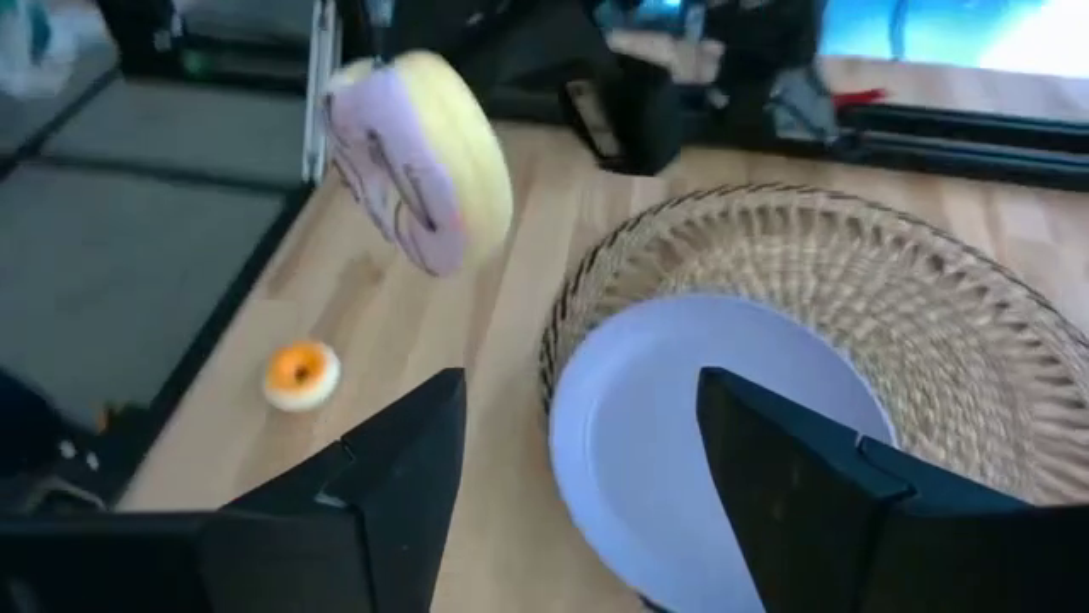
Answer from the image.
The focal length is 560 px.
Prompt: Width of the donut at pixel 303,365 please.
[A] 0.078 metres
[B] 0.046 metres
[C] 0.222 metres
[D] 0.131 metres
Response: B

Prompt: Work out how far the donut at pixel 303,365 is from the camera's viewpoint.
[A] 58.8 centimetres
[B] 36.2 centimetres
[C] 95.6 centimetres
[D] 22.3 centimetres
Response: B

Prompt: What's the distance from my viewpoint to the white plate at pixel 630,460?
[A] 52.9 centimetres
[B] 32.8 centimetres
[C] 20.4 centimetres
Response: B

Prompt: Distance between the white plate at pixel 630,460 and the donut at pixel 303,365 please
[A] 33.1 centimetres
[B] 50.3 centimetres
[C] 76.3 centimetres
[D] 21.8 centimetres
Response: D

